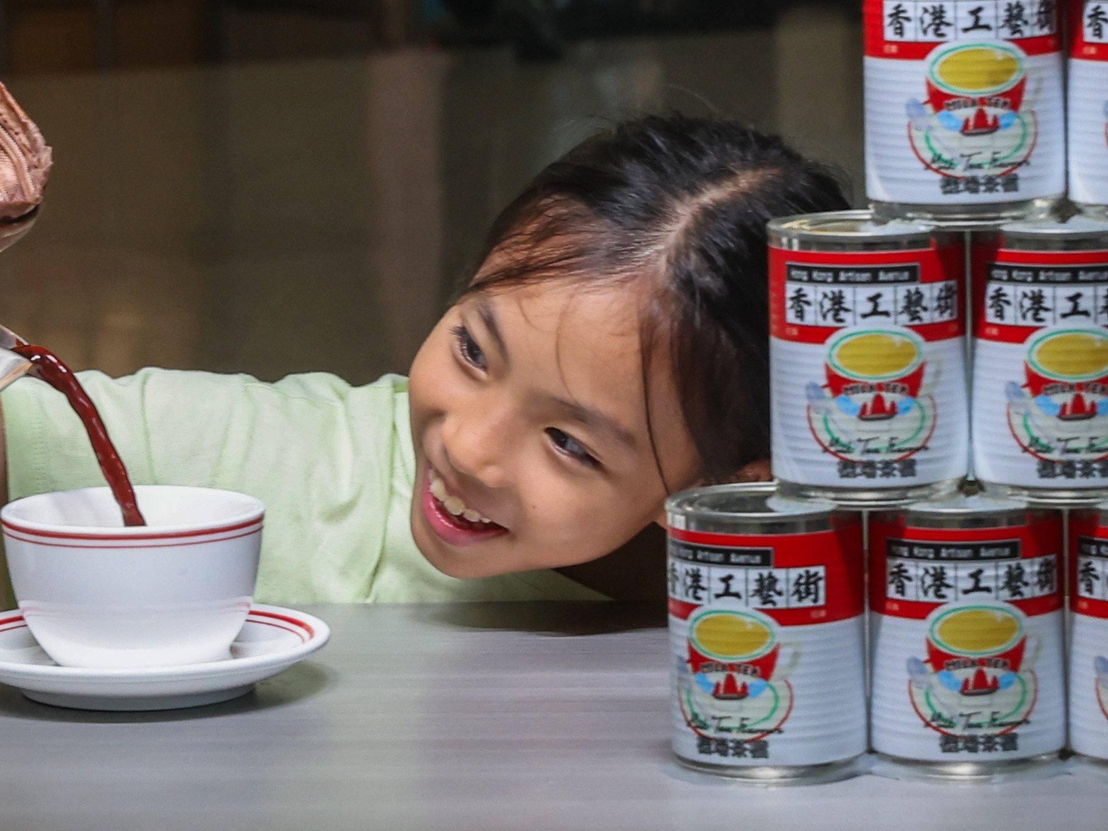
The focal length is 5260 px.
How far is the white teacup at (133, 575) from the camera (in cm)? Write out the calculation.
Endpoints: (7, 566), (257, 566)
Actual size ≈ 10.0 cm
Size in pixels = 257 - 7 = 250 px
Distance = focal length * actual size / size in pixels = 5260 * 10.0 / 250 = 210.4 cm
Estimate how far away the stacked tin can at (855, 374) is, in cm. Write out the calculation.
Endpoints: (866, 211), (866, 502)
Actual size ≈ 11.0 cm
Size in pixels = 502 - 211 = 291 px
Distance = focal length * actual size / size in pixels = 5260 * 11.0 / 291 = 198.8 cm
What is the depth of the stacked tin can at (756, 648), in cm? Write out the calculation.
Endpoints: (767, 482), (767, 779)
Actual size ≈ 11.1 cm
Size in pixels = 779 - 482 = 297 px
Distance = focal length * actual size / size in pixels = 5260 * 11.1 / 297 = 196.6 cm
